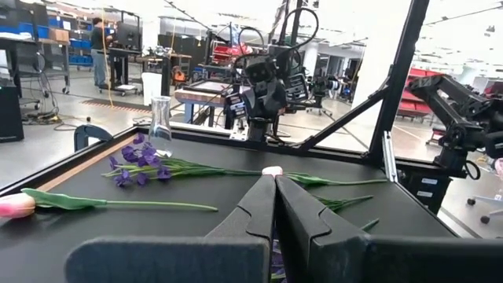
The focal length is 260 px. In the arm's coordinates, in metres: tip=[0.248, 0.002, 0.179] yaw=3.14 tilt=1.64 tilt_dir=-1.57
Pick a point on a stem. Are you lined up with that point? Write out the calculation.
Stem: pixel (124, 203)
Spot straight below the gripper: below the picture
Gap right in the picture ~ -0.201 m
Gap up in the picture ~ 0.272 m
Picture right, in the arm's axes = (cos(yaw), sin(yaw)) = (cos(3.14), sin(3.14)) = (-1.000, 0.002)
Picture up, in the arm's axes = (-sin(yaw), cos(yaw)) = (-0.002, -1.000)
Move = gap right * picture right + gap up * picture up = -0.201 * (-1.000, 0.002) + 0.272 * (-0.002, -1.000) = (0.200, -0.272) m
New position = tip + move = (0.248, 0.002) + (0.200, -0.272) = (0.448, -0.270) m
Length of the move = sqrt(0.200**2 + (-0.272)**2) = 0.338 m
Lined up (within 0.02 m)? 0.338 >= 0.02, so no
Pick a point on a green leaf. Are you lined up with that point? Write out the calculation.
Green leaf: pixel (48, 200)
Spot straight below the gripper: below the picture
Gap right in the picture ~ -0.292 m
Gap up in the picture ~ 0.230 m
Picture right, in the arm's axes = (cos(yaw), sin(yaw)) = (cos(3.14), sin(3.14)) = (-1.000, 0.002)
Picture up, in the arm's axes = (-sin(yaw), cos(yaw)) = (-0.002, -1.000)
Move = gap right * picture right + gap up * picture up = -0.292 * (-1.000, 0.002) + 0.230 * (-0.002, -1.000) = (0.292, -0.231) m
New position = tip + move = (0.248, 0.002) + (0.292, -0.231) = (0.540, -0.229) m
Length of the move = sqrt(0.292**2 + (-0.231)**2) = 0.372 m
Lined up (within 0.02 m)? 0.372 >= 0.02, so no
